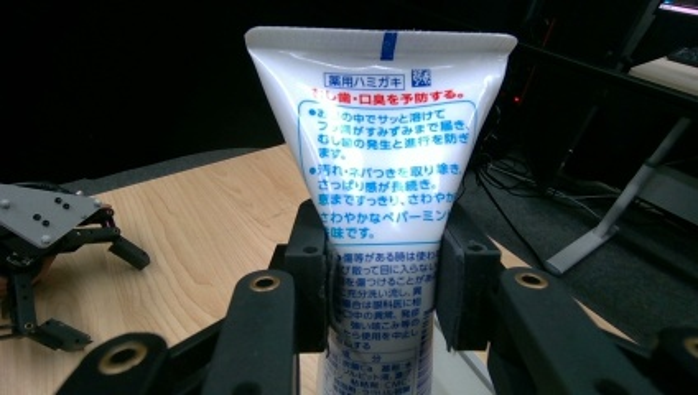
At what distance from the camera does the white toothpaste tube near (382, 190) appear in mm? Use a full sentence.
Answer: The estimated depth of the white toothpaste tube near (382, 190) from the camera is 78 mm.
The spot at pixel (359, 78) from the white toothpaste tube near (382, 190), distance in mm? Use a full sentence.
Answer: The distance separating the spot at pixel (359, 78) and the white toothpaste tube near (382, 190) is roughly 24 mm.
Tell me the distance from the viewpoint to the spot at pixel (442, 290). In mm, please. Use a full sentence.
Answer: By my estimate, the spot at pixel (442, 290) is 83 mm from the camera.
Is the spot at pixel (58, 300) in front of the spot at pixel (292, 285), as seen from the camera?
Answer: no
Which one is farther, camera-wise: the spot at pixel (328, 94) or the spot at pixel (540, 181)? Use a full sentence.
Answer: Of the spot at pixel (328, 94) and the spot at pixel (540, 181), the one with the larger depth is the spot at pixel (540, 181).
